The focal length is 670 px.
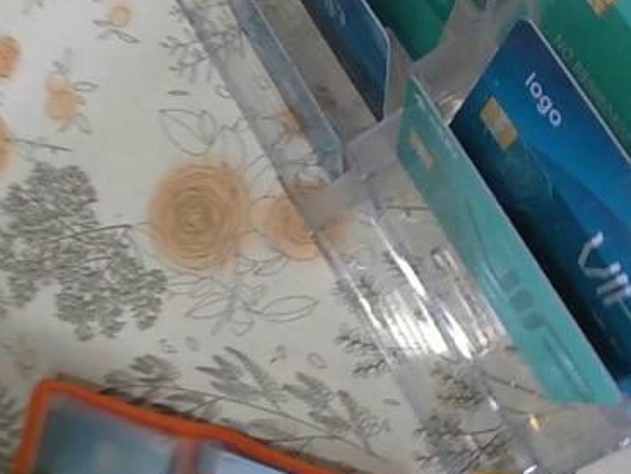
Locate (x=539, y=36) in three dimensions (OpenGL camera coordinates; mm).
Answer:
(43, 39, -128)

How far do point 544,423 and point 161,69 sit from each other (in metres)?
0.19

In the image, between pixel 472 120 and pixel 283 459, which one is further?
pixel 283 459

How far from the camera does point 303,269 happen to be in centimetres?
23.6

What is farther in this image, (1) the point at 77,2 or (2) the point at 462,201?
(1) the point at 77,2

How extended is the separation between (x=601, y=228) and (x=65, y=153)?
0.21 meters

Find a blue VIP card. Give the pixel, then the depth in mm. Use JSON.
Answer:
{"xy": [589, 247], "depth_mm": 141}

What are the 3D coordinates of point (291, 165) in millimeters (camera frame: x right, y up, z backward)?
(-8, 26, -240)

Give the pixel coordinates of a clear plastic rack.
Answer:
(469,305)

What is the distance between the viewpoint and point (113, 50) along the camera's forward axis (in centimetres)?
26.8

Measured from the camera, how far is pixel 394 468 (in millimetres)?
220

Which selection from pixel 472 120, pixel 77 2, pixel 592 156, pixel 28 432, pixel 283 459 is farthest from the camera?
pixel 77 2

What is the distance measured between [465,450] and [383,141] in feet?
0.34

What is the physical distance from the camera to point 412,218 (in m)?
0.23

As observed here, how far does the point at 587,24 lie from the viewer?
13.2 centimetres

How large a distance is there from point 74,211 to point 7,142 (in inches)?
1.76

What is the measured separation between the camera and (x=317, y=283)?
0.769 ft

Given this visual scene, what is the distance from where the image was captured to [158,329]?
9.87 inches

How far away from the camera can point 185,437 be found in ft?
0.76
